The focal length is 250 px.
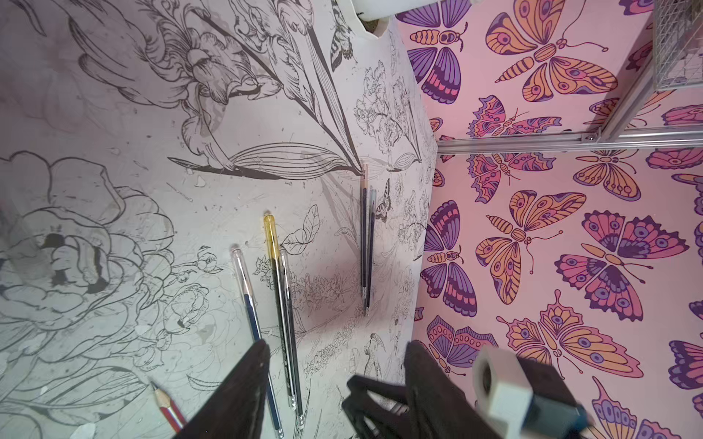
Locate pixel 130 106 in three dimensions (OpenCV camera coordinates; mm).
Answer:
(-116, -57, 137)

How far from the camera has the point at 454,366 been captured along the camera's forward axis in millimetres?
685

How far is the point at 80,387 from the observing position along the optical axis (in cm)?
12.9

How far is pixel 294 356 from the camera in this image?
0.877 feet

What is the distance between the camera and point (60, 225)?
118mm

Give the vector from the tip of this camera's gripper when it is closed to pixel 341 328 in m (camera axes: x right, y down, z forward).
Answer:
(0.001, 0.103, 0.262)

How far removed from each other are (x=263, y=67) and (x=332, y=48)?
0.388 feet

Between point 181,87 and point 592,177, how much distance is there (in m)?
0.893

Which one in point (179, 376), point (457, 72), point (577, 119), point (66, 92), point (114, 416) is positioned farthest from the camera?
point (577, 119)

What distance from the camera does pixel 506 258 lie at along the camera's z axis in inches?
26.99

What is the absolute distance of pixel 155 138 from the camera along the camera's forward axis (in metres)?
0.148

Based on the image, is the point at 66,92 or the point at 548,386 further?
the point at 548,386

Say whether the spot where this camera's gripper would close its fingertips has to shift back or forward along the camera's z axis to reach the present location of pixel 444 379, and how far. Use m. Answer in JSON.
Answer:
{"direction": "back", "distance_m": 0.022}

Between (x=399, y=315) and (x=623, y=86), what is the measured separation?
65.2cm

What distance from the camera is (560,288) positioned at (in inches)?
24.17

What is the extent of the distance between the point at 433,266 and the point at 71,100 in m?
0.810

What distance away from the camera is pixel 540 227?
0.664 metres

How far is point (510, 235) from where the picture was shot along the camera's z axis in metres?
0.694

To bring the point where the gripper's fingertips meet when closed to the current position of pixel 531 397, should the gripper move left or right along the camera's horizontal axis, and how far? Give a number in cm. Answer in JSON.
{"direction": "right", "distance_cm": 11.5}

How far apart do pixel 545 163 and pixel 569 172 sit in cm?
5.8

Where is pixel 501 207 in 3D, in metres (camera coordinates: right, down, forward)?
(0.476, -0.022, 0.724)

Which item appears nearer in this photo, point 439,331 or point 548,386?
point 548,386

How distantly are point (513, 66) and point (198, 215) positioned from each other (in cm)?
65.1

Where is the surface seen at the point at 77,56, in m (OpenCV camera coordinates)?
(-0.127, -0.072, 0.119)

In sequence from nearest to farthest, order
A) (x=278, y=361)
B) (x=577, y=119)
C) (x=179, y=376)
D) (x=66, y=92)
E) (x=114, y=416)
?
(x=66, y=92), (x=114, y=416), (x=179, y=376), (x=278, y=361), (x=577, y=119)

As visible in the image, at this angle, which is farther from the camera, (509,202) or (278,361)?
(509,202)

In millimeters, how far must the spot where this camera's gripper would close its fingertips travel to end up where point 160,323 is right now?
132
